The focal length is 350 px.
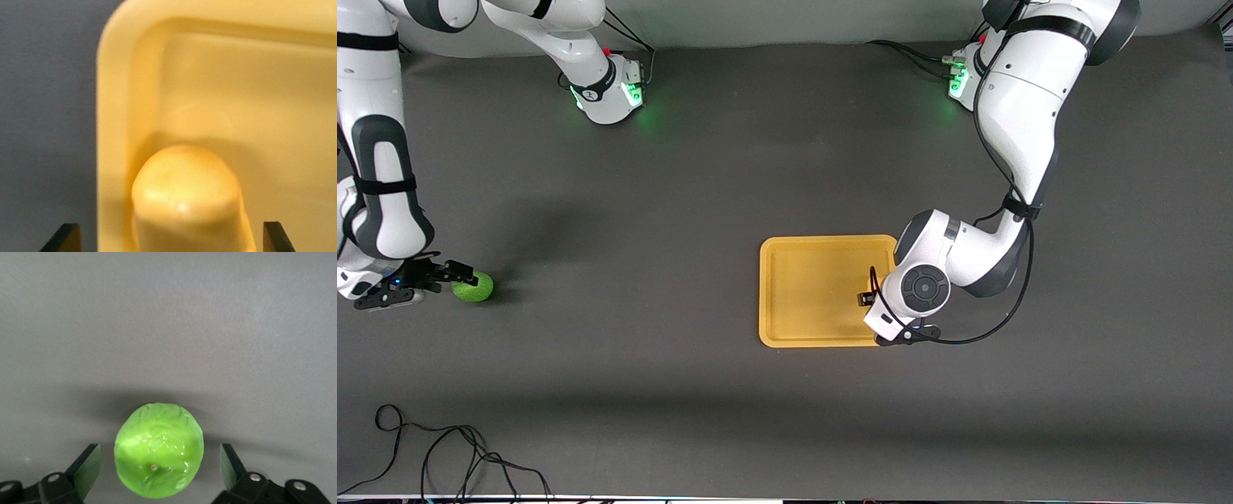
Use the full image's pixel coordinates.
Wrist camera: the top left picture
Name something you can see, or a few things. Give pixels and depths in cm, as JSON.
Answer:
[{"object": "orange-yellow tray", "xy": [335, 20], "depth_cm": 13.5}, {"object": "yellow-orange potato", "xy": [192, 228], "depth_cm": 15.4}]

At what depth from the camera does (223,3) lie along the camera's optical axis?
13.8cm

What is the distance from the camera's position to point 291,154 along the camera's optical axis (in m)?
0.178

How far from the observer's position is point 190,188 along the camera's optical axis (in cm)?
15.3

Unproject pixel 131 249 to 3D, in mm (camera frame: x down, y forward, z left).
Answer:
(69, 198, 20)

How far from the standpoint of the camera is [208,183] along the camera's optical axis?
15.2cm

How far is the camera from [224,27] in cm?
15.3

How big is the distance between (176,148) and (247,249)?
60mm

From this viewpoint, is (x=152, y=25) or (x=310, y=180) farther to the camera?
(x=310, y=180)

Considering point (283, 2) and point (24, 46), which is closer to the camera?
point (283, 2)

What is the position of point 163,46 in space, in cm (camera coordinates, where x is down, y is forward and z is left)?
(-3.8, 16.6, 0.2)

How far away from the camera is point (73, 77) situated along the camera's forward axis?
187 mm

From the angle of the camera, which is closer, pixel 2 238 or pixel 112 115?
pixel 112 115

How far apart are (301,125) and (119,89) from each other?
9.2cm

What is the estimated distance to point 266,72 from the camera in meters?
0.165

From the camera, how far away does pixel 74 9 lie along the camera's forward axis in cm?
17.4
